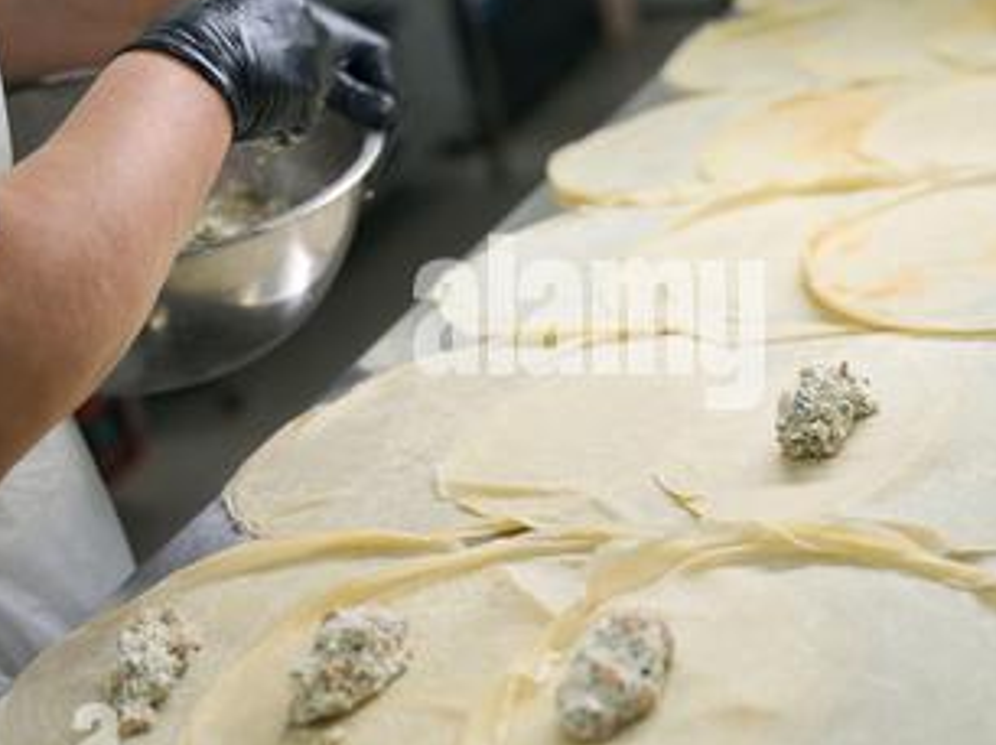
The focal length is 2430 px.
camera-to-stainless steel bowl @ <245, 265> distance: 5.5 feet.
